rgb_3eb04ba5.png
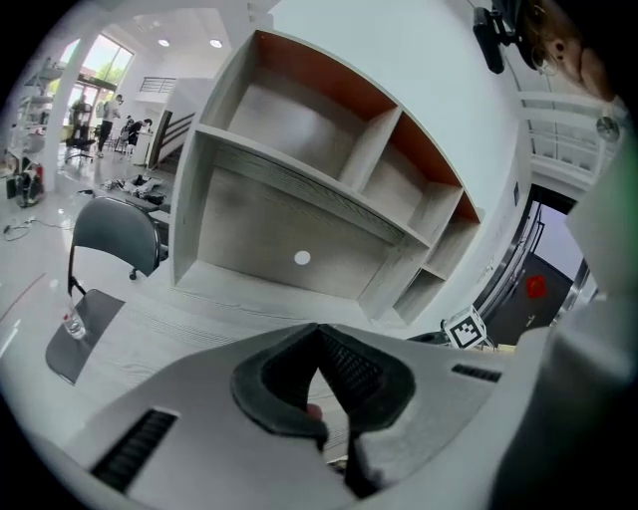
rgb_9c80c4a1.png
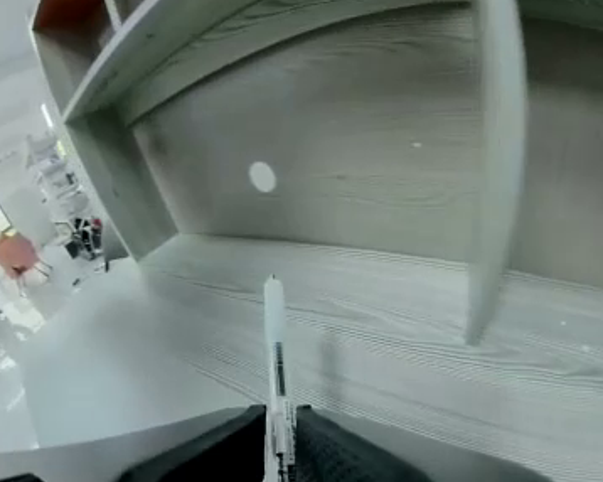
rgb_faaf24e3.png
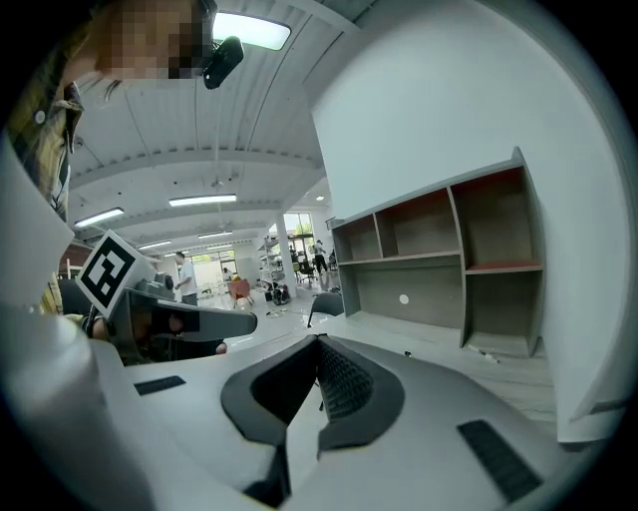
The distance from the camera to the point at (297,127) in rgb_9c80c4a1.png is 32.3 cm.
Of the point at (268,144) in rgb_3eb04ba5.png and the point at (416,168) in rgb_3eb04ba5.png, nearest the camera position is the point at (268,144) in rgb_3eb04ba5.png.
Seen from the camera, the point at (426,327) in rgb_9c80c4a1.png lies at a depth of 22.2 cm.
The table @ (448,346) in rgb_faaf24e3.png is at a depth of 40.4 cm.
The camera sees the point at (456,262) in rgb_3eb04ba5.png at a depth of 49.4 cm.
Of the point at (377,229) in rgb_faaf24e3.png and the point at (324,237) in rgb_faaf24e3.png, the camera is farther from the point at (324,237) in rgb_faaf24e3.png.
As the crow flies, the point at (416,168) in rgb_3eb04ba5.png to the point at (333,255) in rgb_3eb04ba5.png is 40.3 cm.
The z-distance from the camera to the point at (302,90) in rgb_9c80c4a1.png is 29.3 cm.
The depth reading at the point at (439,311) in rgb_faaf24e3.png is 54.6 cm.
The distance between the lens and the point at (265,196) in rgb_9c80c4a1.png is 41.3 cm.
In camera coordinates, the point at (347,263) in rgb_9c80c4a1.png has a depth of 34.1 cm.
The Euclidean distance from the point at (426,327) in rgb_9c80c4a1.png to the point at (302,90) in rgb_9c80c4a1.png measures 29.9 cm.
